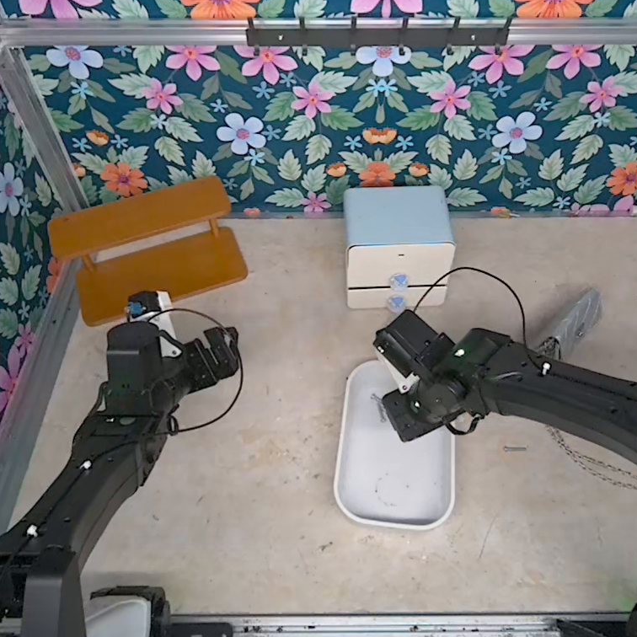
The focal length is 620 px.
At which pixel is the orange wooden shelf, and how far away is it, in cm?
(215, 259), 116.1 cm
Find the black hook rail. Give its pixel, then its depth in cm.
(302, 35), 93.3 cm
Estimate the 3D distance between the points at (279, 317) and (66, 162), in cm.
50.7
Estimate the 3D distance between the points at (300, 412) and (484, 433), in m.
0.28
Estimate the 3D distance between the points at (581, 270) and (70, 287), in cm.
94.8
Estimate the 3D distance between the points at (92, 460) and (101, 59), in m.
0.69
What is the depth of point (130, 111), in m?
1.07
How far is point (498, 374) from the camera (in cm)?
60.5
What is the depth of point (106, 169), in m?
1.18
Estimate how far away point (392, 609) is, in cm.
78.9
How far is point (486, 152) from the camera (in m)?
1.16
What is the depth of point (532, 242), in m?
1.19
